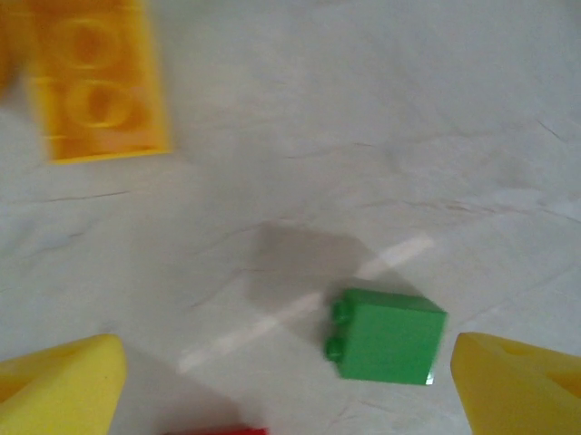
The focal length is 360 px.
Prompt: Which way does the yellow plate lego @ [96, 86] slide in the picture if it's pulled away from the loose green lego @ [386, 335], right or left?
Response: left

Prompt: Which way should a virtual pan shift the view, right or left, so that the loose green lego @ [386, 335] drifts toward the edge?
Response: left

